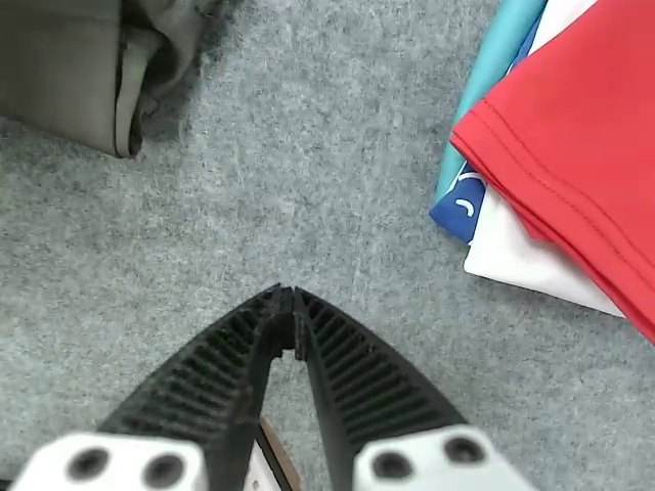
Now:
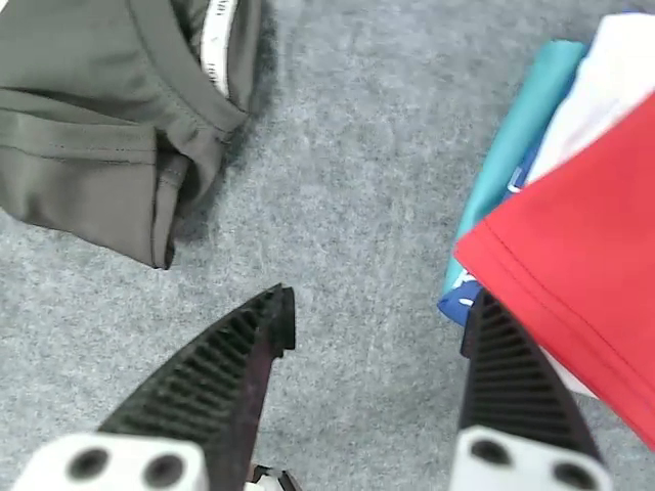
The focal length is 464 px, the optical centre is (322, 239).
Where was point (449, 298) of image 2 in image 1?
[443, 203]
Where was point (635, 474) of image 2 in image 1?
[635, 420]
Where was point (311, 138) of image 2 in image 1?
[293, 29]
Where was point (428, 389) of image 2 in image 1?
[418, 321]
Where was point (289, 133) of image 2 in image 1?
[269, 22]
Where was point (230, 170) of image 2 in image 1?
[205, 59]
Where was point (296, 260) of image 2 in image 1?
[276, 168]
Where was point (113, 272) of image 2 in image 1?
[66, 177]
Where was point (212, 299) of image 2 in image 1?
[181, 212]
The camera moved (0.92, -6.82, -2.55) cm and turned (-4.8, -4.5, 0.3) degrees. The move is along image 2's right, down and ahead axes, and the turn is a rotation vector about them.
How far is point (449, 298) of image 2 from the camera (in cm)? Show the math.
Match in image 1: (443, 203)
Lens distortion: small
With the camera's turn undone = (443, 203) rotated by (4.8, 4.5, -0.3) degrees = (484, 161)
Shift in y = 161 − 298 = -137 px
Pixels from centre = 161 − 239 = -78 px
Depth = (focal length × move down − pixels from centre × move ahead) ÷ shift = (464 × (-6.82) − (-78) × (-2.55)) ÷ (-137) = (-3164.48 − 198.9) ÷ (-137) = -3363.38 ÷ (-137) = 24.6 cm
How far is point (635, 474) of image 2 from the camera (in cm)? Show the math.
Match in image 1: (635, 420)
Lens distortion: small
With the camera's turn undone = (635, 420) rotated by (4.8, 4.5, -0.3) degrees = (682, 384)
Shift in y = 384 − 474 = -90 px
Pixels from centre = 384 − 239 = 145 px
Depth = (focal length × move down − pixels from centre × move ahead) ÷ shift = (464 × (-6.82) − 145 × (-2.55)) ÷ (-90) = (-3164.48 − (-369.75)) ÷ (-90) = -2794.73 ÷ (-90) = 31.1 cm
